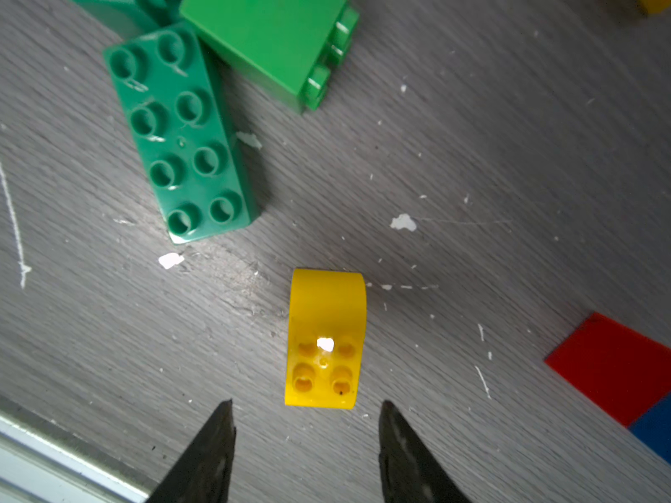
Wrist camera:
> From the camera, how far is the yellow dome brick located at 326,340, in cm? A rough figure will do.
11 centimetres or so.
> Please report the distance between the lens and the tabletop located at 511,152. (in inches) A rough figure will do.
Looks like 5 inches.
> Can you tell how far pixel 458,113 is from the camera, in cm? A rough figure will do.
Estimated at 11 centimetres.
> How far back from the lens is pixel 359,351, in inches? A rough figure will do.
4 inches from the camera.
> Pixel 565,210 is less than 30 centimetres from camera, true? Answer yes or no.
yes
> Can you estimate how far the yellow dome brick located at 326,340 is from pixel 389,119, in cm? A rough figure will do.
About 8 centimetres, straight-line.
